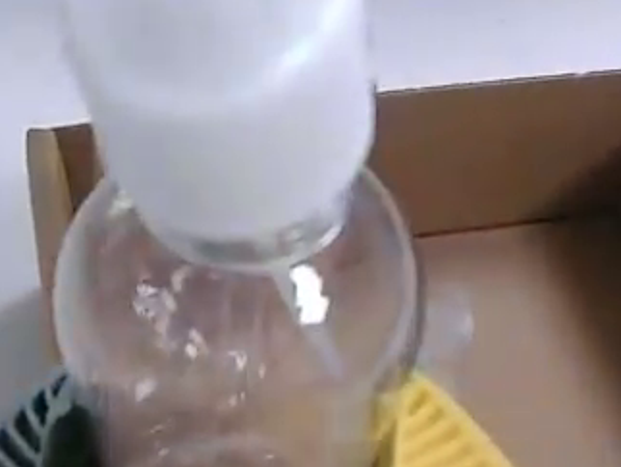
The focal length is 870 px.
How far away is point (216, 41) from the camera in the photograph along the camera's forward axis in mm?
66

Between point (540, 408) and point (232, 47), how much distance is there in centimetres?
18.1

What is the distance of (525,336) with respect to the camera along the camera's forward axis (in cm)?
23.9

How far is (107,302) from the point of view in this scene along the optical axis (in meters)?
0.097

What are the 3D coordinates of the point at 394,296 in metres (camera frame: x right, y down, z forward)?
(0.010, 0.007, 0.104)

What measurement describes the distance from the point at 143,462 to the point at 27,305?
13.0 centimetres

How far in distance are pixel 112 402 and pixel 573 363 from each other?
16.3 cm

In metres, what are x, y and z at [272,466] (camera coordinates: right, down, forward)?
(-0.005, 0.028, 0.105)

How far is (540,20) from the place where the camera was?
1.148 feet

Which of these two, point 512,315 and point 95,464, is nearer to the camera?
point 95,464

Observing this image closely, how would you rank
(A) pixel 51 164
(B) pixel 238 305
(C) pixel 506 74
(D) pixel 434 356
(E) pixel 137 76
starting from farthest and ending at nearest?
(C) pixel 506 74, (D) pixel 434 356, (A) pixel 51 164, (B) pixel 238 305, (E) pixel 137 76

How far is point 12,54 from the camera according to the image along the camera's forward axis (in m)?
0.293

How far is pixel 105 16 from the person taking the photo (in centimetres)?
6.6

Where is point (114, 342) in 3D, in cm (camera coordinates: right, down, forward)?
(-2.2, 1.2, 9.7)

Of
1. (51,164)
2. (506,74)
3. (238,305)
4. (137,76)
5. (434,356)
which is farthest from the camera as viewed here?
(506,74)

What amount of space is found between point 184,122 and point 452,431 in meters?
0.059

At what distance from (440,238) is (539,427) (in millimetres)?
60

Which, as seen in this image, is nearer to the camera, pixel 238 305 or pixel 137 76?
pixel 137 76

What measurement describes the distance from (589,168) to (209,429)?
0.565 feet

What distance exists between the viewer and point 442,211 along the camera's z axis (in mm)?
247

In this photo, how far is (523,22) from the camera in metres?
0.348

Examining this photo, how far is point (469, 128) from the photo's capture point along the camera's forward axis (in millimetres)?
223
